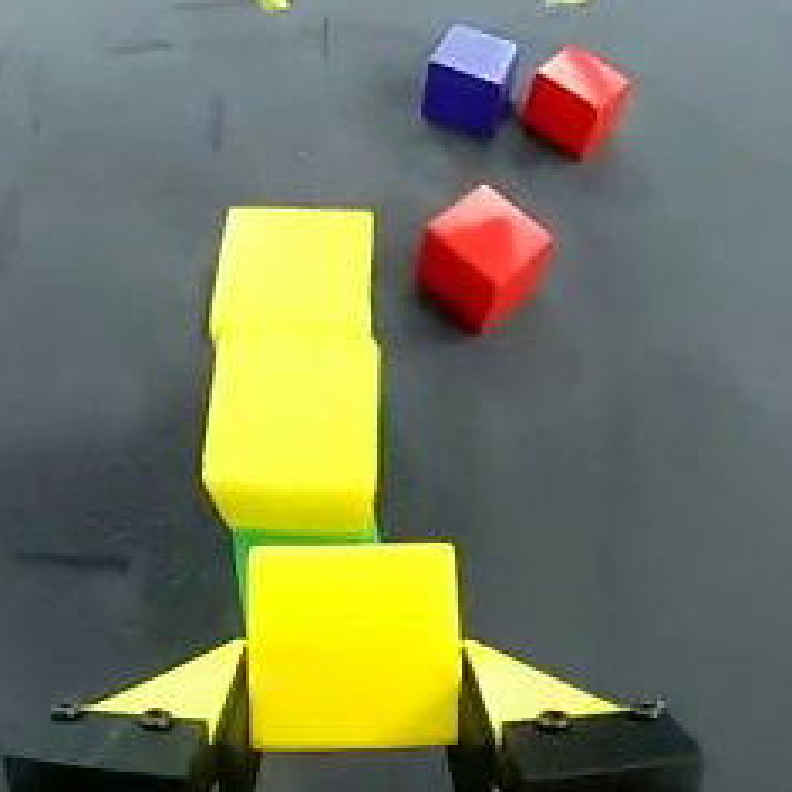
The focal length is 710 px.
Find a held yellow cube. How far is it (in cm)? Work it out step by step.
Pixel: (352, 648)
Edge pixels: (247, 647), (463, 647)
Span in the image = 463 - 247 = 216 px
Real span ≈ 3.2 cm
Distance from the camera = focal length · real span / span in the image = 710 · 3.2 / 216 = 10.5 cm
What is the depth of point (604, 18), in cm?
32.5
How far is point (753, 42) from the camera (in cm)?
33.0
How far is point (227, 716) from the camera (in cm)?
8.6
